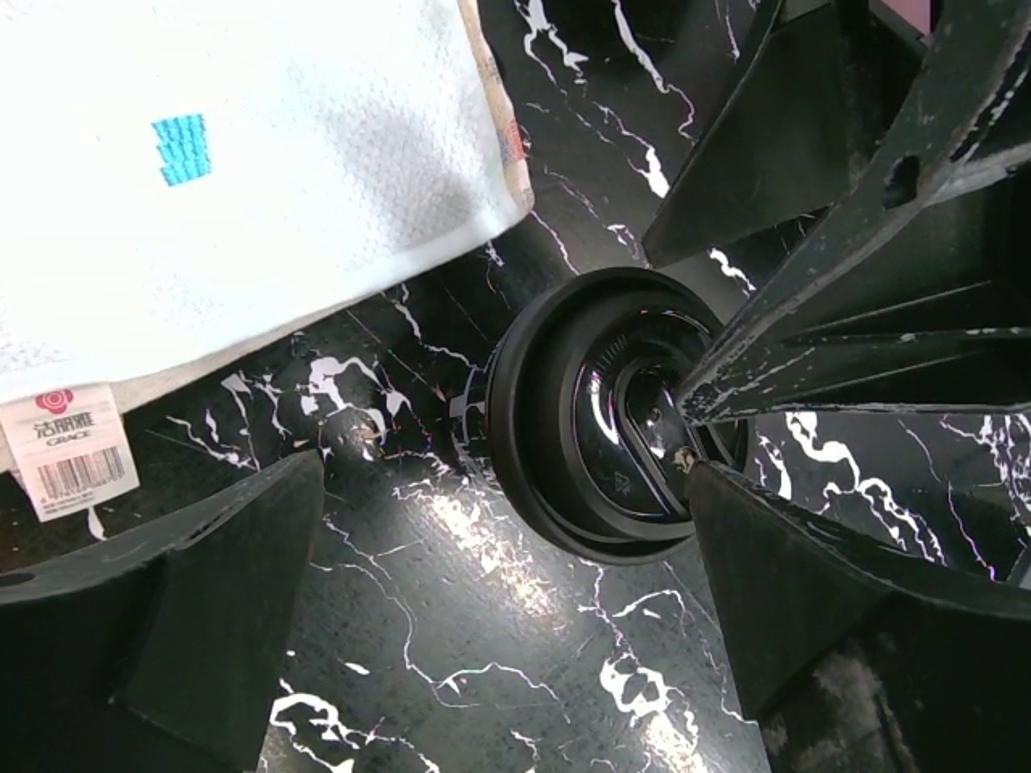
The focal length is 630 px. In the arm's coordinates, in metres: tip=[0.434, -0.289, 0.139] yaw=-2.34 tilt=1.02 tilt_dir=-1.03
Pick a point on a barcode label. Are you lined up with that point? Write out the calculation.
Barcode label: at (65, 453)
Spot straight below the gripper: (397, 464)
Offset right in the picture ~ -0.112 m
Offset up in the picture ~ 0.003 m
Picture right, in the arm's axes = (cos(yaw), sin(yaw)) = (cos(-2.34), sin(-2.34)) = (-0.696, -0.718)
Picture up, in the arm's axes = (-sin(yaw), cos(yaw)) = (0.718, -0.696)
Move = offset right * picture right + offset up * picture up = -0.112 * (-0.696, -0.718) + 0.003 * (0.718, -0.696) = (0.080, 0.078) m
New position = tip + move = (0.434, -0.289) + (0.080, 0.078) = (0.514, -0.211) m
Length of the move = sqrt(0.080**2 + 0.078**2) = 0.112 m
Lined up (within 0.02 m)? 0.112 >= 0.02, so no
